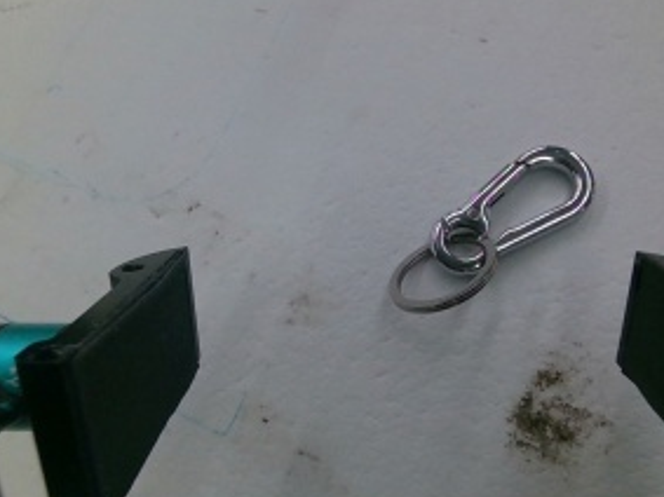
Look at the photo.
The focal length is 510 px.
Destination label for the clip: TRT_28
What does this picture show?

A shiny metal carabiner with a ring attached lies on a marked, pale surface between the two dark jaws of a gripper.

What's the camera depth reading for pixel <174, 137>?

192 mm

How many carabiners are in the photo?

There is one carabiner.

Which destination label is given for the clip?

TRT_28

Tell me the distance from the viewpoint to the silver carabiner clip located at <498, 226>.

144 mm

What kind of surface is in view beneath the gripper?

A scuffed, whitish-grey surface

